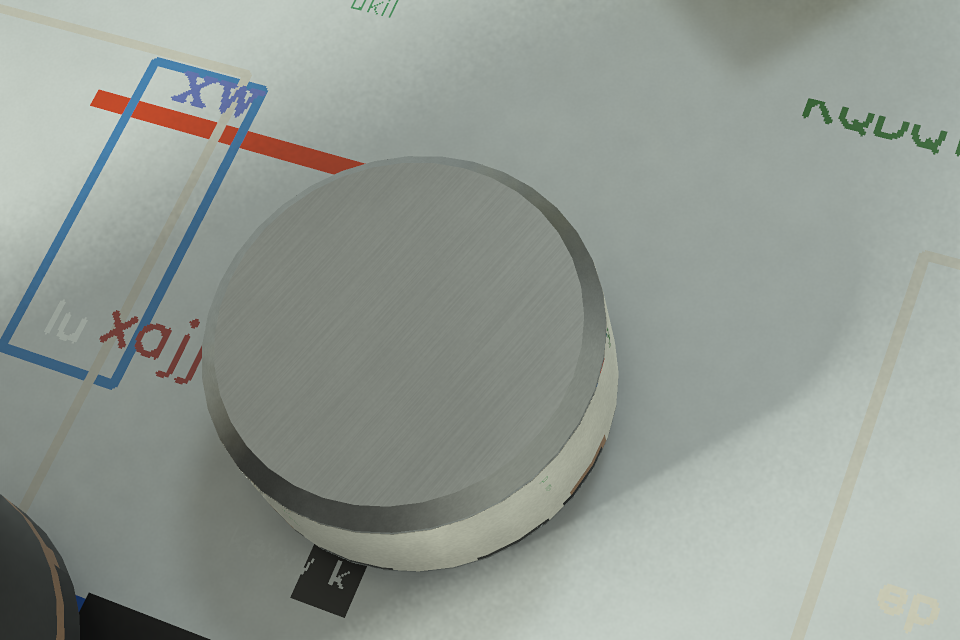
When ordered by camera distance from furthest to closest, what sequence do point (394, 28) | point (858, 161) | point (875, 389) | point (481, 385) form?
point (394, 28) > point (858, 161) > point (875, 389) > point (481, 385)

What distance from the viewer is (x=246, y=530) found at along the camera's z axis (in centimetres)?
36.3

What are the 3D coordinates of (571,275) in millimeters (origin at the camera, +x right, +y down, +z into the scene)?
(19, -9, 336)

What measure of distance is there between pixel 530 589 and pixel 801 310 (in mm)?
85

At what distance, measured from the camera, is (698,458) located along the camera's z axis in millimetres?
352

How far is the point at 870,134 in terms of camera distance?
37.8 centimetres

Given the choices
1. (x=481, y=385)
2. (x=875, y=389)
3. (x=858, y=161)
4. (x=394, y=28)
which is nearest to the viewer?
(x=481, y=385)

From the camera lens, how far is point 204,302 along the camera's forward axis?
0.389 meters

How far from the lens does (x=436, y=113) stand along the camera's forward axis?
1.313ft

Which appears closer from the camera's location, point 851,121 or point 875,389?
point 875,389

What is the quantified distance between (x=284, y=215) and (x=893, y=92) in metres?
0.143

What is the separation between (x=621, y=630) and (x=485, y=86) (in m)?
0.138

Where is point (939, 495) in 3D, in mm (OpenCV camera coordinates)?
(94, 36, 340)

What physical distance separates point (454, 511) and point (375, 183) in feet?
0.247

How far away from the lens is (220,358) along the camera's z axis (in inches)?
13.45

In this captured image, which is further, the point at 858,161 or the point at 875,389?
the point at 858,161

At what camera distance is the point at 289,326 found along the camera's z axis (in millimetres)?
342

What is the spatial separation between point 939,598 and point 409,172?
139 millimetres

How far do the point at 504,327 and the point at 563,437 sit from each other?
0.026 meters

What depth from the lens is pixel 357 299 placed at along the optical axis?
342 millimetres

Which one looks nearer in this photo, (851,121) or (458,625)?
(458,625)

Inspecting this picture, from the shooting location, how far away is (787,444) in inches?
13.79

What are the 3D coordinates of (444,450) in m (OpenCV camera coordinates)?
(-0.007, 0.026, 0.325)
